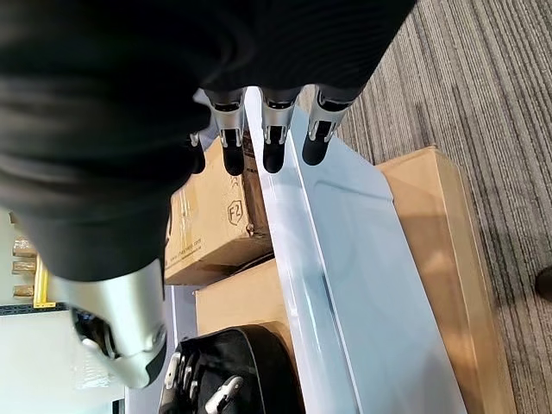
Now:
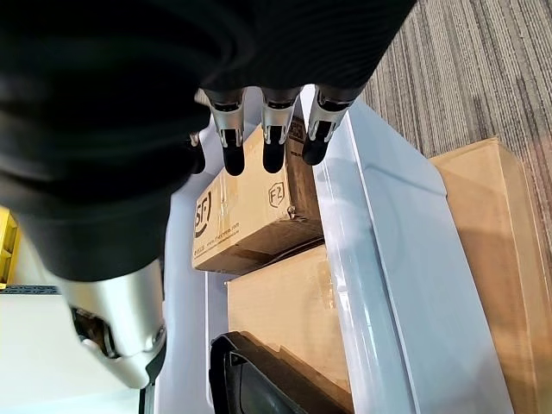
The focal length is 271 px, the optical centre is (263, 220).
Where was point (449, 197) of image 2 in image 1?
[396, 201]
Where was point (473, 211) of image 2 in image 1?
[416, 213]
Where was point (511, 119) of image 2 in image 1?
[449, 124]
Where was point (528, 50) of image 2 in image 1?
[461, 60]
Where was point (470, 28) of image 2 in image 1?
[411, 37]
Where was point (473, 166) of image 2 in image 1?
[415, 172]
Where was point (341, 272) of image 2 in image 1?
[292, 296]
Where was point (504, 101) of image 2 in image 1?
[442, 107]
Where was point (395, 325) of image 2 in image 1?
[340, 342]
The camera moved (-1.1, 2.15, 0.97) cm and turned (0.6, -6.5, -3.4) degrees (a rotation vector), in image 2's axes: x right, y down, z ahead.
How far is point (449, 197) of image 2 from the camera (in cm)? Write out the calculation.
In image 1: (396, 201)
Lens distortion: small
With the camera's turn undone = (396, 201) rotated by (-0.6, 6.5, 3.4) degrees = (437, 212)
Shift in y = 212 − 197 = 15 px
Pixels from centre = 212 − 220 = -8 px
Depth = (focal length × move down − pixels from centre × move ahead) / shift = (271 × 2.15 − (-8) × 0.97) / 15 = (582.65 − (-7.76)) / 15 = 590.41 / 15 = 39.4 cm
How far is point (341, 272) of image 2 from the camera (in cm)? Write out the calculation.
In image 1: (292, 296)
Lens distortion: small
With the camera's turn undone = (292, 296) rotated by (-0.6, 6.5, 3.4) degrees = (319, 303)
Shift in y = 303 − 272 = 31 px
Pixels from centre = 303 − 220 = 83 px
Depth = (focal length × move down − pixels from centre × move ahead) / shift = (271 × 2.15 − 83 × 0.97) / 31 = (582.65 − 80.51) / 31 = 502.14 / 31 = 16.2 cm
